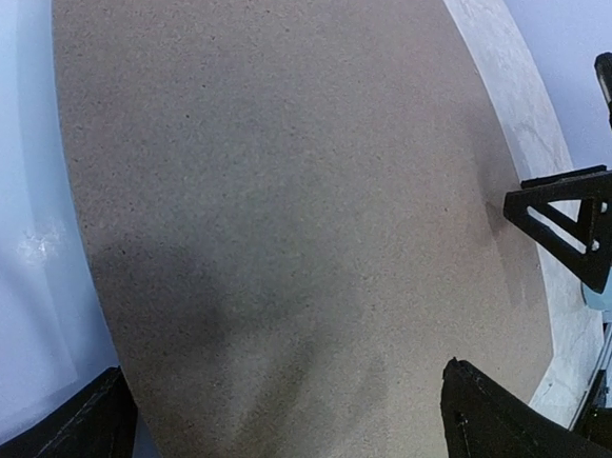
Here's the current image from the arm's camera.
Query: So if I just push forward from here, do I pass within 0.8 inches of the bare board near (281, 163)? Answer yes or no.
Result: No.
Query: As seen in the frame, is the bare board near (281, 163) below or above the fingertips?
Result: Above.
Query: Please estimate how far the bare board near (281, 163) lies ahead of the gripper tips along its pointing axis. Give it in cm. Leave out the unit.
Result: 7.6
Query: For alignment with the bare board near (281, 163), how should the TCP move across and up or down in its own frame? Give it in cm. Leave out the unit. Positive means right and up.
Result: -0.1, 3.8
